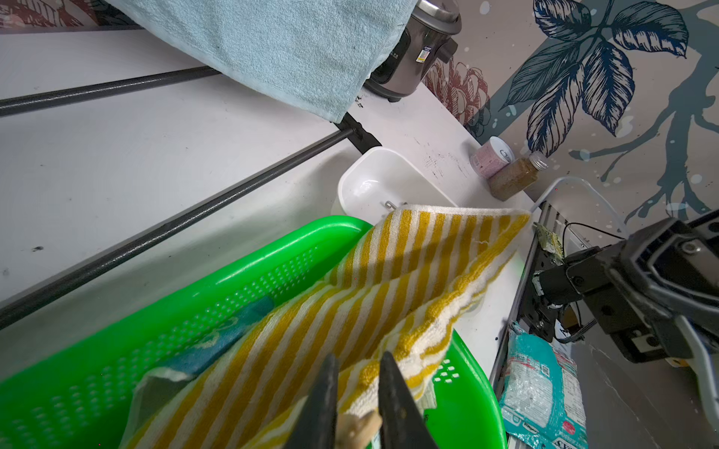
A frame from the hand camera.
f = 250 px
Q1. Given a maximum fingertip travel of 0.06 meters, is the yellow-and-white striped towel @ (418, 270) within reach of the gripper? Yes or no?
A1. No.

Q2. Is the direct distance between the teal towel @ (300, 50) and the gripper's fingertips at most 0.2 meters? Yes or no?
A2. No.

